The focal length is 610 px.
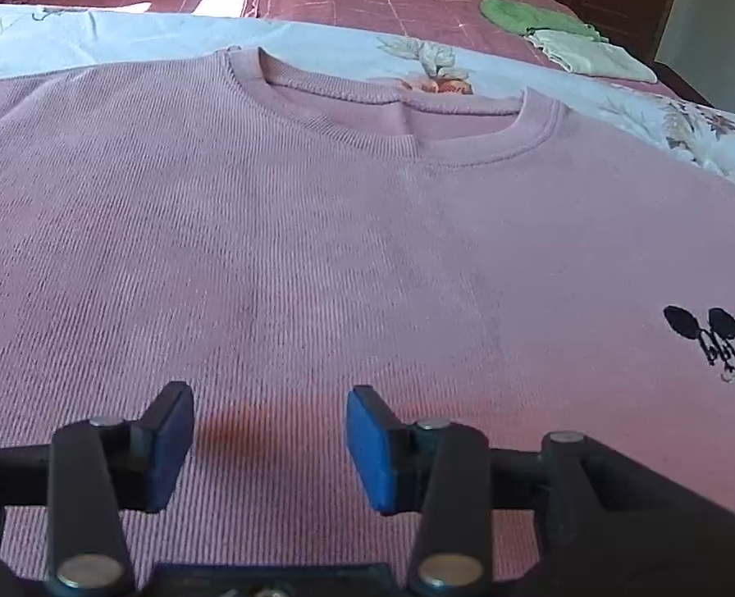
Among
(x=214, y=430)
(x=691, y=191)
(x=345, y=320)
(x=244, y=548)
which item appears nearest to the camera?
(x=244, y=548)

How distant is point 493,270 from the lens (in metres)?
0.236

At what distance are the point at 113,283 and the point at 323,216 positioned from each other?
8.7 centimetres

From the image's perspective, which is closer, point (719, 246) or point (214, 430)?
point (214, 430)

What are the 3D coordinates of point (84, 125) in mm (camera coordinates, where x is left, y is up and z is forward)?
(130, 80, 255)

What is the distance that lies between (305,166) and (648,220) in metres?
0.175

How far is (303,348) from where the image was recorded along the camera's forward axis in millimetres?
190

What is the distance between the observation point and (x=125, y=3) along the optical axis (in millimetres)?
1194

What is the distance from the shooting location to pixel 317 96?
314mm

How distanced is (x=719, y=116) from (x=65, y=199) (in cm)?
49.5

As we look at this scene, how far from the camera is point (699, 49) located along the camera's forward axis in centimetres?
281.1

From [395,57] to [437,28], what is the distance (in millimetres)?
941

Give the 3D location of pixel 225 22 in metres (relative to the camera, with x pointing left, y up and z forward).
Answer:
(0.090, 0.181, 0.366)

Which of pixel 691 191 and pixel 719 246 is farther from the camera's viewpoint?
pixel 691 191

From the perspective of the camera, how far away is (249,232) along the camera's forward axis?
0.224 m

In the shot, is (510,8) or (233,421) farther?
(510,8)

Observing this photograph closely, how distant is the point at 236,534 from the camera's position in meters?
0.142

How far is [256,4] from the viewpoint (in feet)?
4.068

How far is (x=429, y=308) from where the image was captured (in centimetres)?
21.4

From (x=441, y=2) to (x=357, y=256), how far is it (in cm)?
138.7

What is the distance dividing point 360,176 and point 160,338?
122 millimetres

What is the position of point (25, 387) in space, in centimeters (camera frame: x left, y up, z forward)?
(9.7, -2.7, 15.5)

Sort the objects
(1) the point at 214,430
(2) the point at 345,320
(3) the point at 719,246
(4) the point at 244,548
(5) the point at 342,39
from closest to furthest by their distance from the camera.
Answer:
(4) the point at 244,548, (1) the point at 214,430, (2) the point at 345,320, (3) the point at 719,246, (5) the point at 342,39
